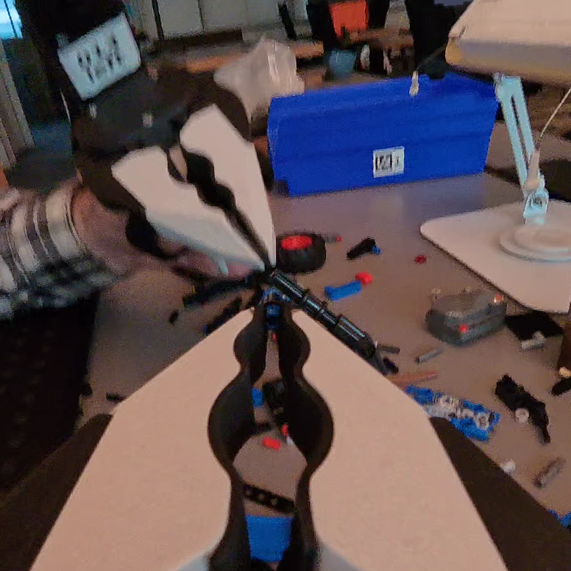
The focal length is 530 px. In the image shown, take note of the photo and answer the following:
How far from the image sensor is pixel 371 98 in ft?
2.97

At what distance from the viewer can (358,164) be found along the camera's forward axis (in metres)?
0.73

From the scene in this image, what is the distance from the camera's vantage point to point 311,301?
7.58 inches

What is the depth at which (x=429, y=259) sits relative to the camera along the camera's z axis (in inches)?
20.45

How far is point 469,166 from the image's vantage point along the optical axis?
29.45 inches

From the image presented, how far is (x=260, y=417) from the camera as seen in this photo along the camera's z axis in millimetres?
329

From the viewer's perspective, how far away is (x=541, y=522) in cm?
7.2
